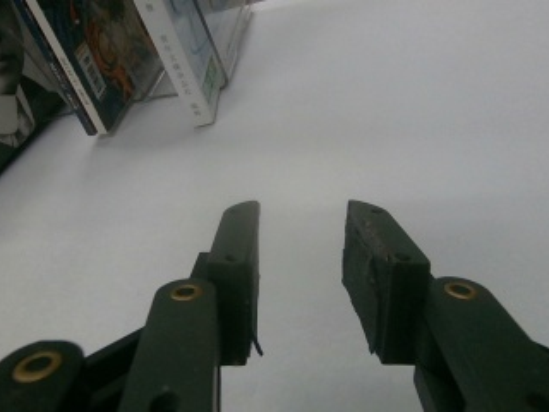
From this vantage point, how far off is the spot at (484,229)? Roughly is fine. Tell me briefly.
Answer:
Around 17 centimetres.
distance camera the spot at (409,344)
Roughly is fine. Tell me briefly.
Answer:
It's roughly 8 centimetres from the lens.
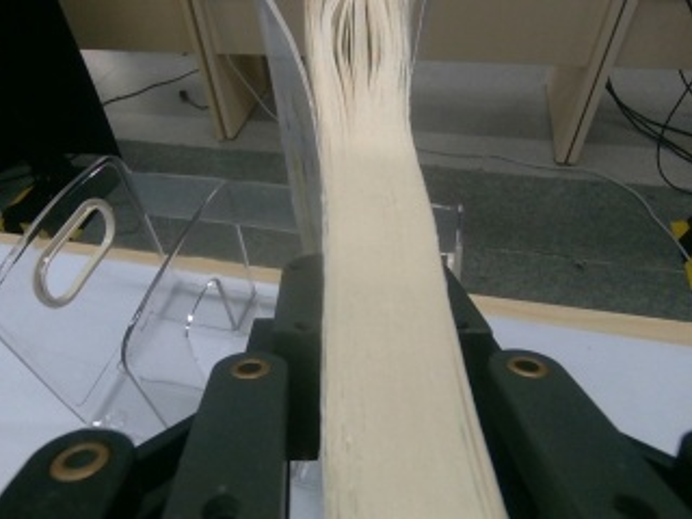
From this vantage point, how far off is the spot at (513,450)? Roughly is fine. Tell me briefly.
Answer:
Around 6 centimetres.
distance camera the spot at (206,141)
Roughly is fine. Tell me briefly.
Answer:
It's roughly 176 centimetres from the lens.
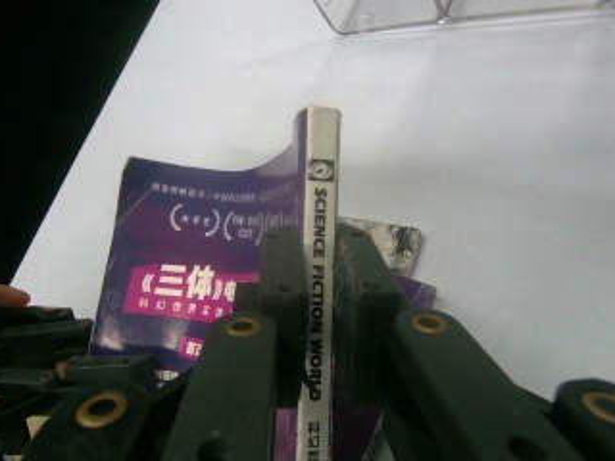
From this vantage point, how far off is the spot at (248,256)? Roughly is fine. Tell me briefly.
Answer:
Around 19 centimetres.
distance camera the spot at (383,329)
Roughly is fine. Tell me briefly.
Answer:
It's roughly 8 centimetres from the lens.
